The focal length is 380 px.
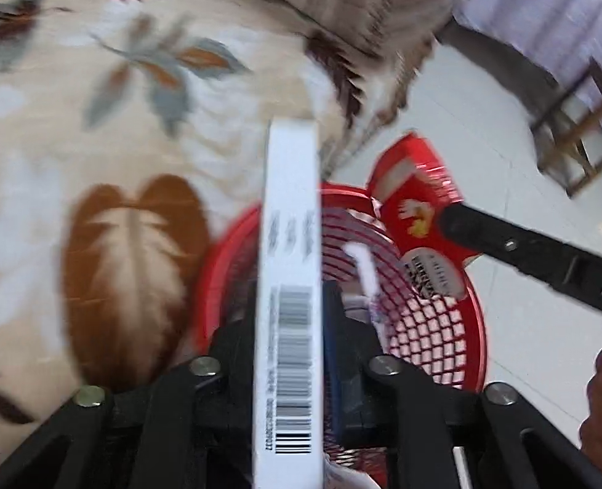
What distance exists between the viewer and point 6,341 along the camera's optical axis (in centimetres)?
15.4

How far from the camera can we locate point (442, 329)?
0.949 ft

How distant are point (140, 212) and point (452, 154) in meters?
1.104

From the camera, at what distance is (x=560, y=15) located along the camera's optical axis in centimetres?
115.2

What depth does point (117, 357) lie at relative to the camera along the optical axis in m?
0.189

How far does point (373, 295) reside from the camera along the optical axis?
309 millimetres

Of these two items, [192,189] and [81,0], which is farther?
[81,0]

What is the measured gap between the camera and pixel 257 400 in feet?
0.226

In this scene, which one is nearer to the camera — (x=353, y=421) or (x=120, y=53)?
(x=353, y=421)

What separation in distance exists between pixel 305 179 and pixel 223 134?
0.202m

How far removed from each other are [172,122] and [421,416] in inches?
10.02

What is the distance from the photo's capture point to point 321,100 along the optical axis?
34.1cm

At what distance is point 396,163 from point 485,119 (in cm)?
141.2

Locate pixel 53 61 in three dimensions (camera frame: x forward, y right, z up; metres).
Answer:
(0.239, -0.209, 0.145)

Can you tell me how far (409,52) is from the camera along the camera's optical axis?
18.90 inches

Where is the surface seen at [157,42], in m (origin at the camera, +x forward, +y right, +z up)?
(0.290, -0.132, 0.180)

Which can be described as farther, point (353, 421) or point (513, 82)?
point (513, 82)

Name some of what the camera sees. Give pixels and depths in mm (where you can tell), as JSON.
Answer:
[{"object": "wooden stool", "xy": [585, 129], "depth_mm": 1152}, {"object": "long white barcode box", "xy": [288, 277], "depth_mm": 81}, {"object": "red mesh basket", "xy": [444, 337]}, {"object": "red carton", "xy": [410, 210], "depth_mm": 179}]
